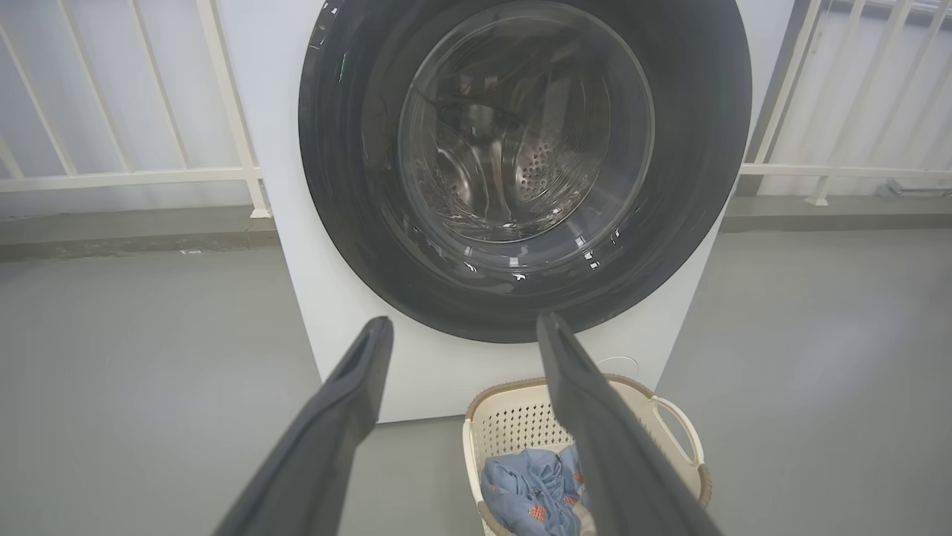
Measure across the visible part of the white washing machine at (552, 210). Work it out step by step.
Physical span ≈ 51.7 cm
Edges: (273, 210), (722, 210)
Apparent span = 722 − 273 = 449 px
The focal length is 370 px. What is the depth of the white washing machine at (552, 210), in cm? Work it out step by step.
Distance = focal length × physical span / apparent span = 370 × 51.7 / 449 = 42.6 cm
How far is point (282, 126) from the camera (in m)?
0.365
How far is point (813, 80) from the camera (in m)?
1.249
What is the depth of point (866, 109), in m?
1.250
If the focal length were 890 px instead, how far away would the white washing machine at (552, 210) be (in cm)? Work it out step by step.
Distance = focal length × physical span / apparent span = 890 × 51.7 / 449 = 102.5 cm
